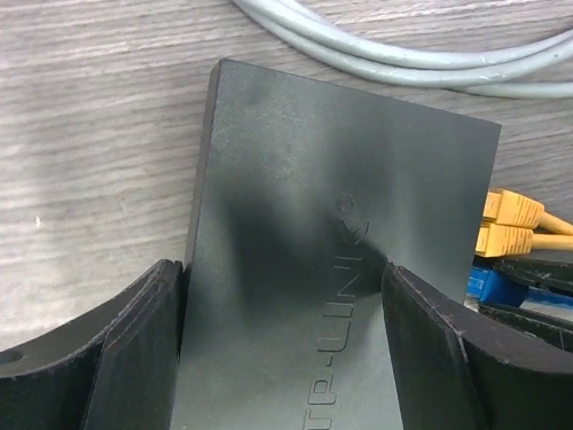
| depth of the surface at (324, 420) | 15.4 cm |
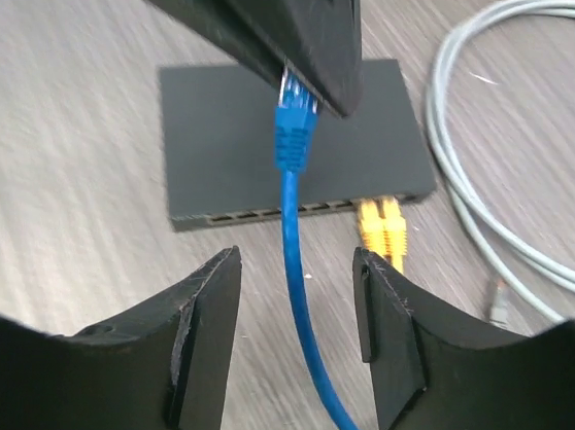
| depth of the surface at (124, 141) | 25.7 cm |
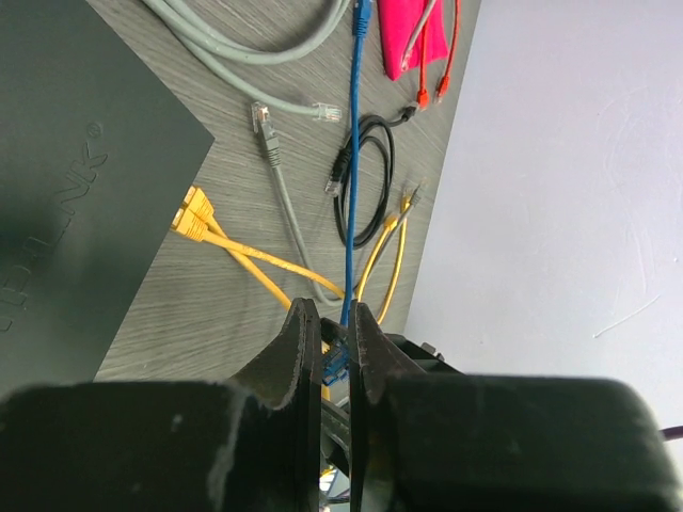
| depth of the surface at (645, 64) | 65.6 cm |
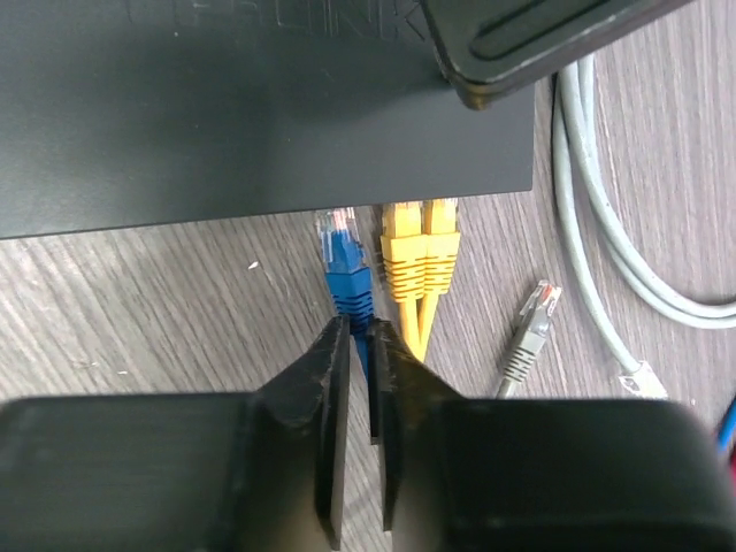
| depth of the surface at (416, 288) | 15.1 cm |
